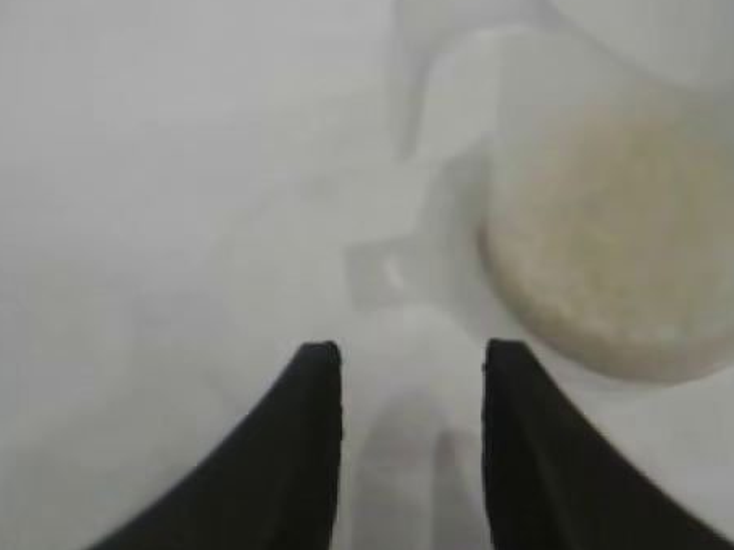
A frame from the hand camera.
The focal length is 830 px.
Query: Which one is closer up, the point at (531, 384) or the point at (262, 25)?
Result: the point at (531, 384)
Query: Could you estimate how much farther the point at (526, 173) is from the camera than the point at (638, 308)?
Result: 3.4cm
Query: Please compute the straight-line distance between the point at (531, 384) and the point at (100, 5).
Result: 18.6cm
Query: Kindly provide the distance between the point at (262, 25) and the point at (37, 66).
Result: 6.0cm
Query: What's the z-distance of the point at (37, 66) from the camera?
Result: 22.3cm
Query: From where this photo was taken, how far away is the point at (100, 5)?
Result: 23.7cm
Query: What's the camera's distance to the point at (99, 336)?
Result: 17.6cm
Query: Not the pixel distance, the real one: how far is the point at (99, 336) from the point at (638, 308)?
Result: 10.8cm
